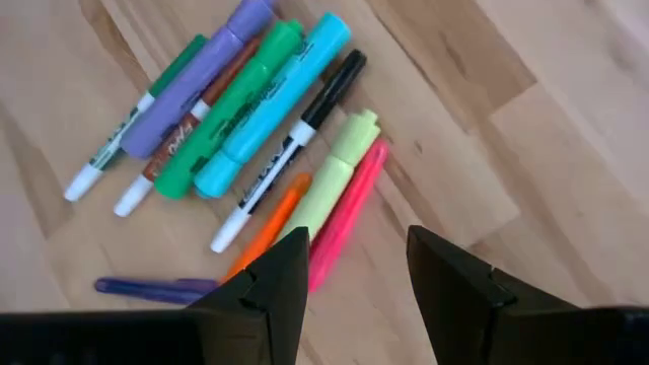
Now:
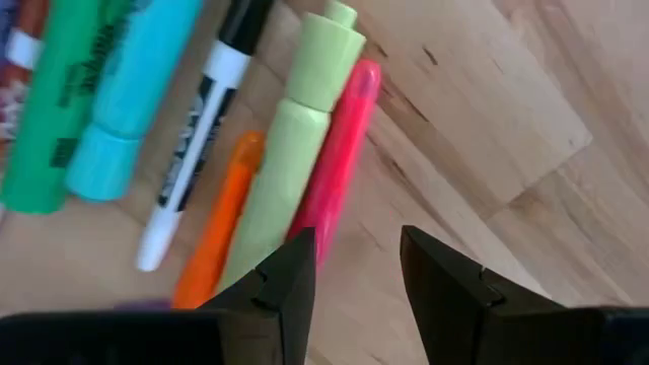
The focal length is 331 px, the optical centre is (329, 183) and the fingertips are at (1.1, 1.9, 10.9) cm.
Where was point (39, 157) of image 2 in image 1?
[185, 165]
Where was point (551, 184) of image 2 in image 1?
[494, 240]
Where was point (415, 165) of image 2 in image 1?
[403, 211]
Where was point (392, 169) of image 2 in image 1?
[388, 212]
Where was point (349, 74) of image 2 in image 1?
[368, 148]
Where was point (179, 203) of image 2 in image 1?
[251, 208]
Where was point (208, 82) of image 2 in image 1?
[289, 139]
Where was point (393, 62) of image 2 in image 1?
[397, 147]
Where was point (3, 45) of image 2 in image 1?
[192, 106]
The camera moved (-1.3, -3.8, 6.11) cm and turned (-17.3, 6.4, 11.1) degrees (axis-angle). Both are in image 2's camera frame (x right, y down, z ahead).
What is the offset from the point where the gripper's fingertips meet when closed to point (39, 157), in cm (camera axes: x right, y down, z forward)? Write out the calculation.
Same point in image 1: (185, 165)
Lens distortion: small
Without the rotation = (185, 165) rotated by (17.3, -6.4, -11.1) degrees = (118, 92)
Parallax in x = 118 − 39 = 79 px
Pixels from centre = 118 − 329 = -211 px
Depth = (focal length × move right − pixels from centre × move ahead) / parallax = (331 × (-1.3) − (-211) × 6.11) / 79 = (-430.3 − (-1289.21)) / 79 = 858.91 / 79 = 10.9 cm
Right of the camera ≈ -9.7 cm
Down from the camera ≈ -0.9 cm
From the fingertips = (right, down, depth) − fingertips = (-9.7, -0.9, 10.9) − (1.1, 1.9, 10.9) = (-10.8, -2.8, 0.0) cm
Between the fingers? no
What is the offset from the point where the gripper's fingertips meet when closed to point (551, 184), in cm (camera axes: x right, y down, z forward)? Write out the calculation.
Same point in image 1: (494, 240)
Lens distortion: small
Without the rotation = (494, 240) rotated by (17.3, -6.4, -11.1) degrees = (449, 111)
Parallax in x = 449 − 551 = -102 px
Pixels from centre = 449 − 329 = 120 px
Depth = (focal length × move right − pixels from centre × move ahead) / parallax = (331 × (-1.3) − 120 × 6.11) / (-102) = (-430.3 − 733.2) / (-102) = -1163.5 / (-102) = 11.4 cm
Right of the camera = (x − centre x) × depth / focal length = (551 − 329) × 11.4 / 331 = 7.6 cm
Down from the camera = (y − centre y) × depth / focal length = (184 − 183) × 11.4 / 331 = 0.0 cm
From the fingertips = (right, down, depth) − fingertips = (7.6, 0.0, 11.4) − (1.1, 1.9, 10.9) = (6.5, -1.9, 0.5) cm
Between the fingers? no
